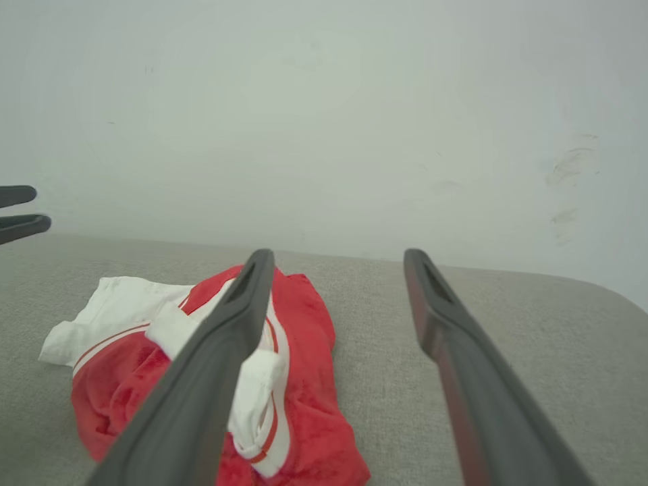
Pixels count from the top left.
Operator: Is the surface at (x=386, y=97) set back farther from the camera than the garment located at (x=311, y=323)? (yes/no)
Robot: Yes.
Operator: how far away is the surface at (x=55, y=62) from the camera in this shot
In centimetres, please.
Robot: 62.1
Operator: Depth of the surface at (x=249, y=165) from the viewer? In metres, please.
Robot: 0.641
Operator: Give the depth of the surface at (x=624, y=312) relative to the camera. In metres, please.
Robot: 0.368
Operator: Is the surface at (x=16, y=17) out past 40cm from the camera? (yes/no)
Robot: Yes.
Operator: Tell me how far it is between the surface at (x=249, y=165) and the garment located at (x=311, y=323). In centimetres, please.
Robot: 44.7
